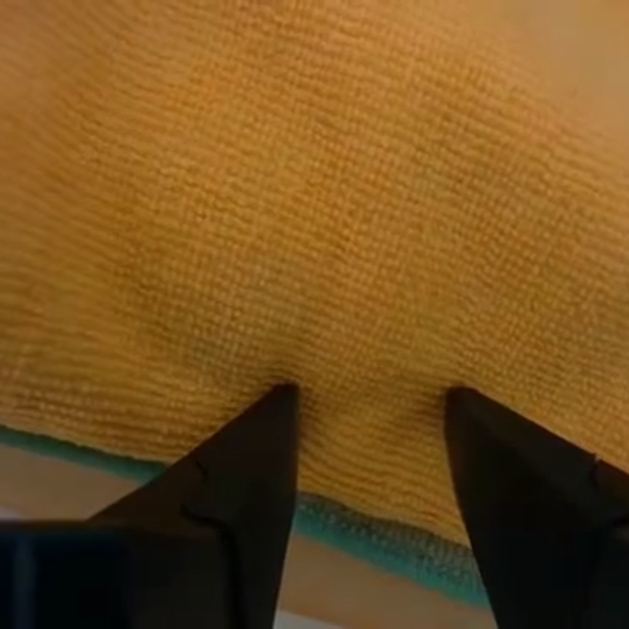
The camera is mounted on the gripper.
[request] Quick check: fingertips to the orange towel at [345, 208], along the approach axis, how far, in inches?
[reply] 0.3 in
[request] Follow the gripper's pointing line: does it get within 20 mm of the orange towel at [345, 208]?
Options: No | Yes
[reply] No
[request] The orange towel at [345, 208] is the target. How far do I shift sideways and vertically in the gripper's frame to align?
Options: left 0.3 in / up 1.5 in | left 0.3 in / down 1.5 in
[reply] left 0.3 in / up 1.5 in
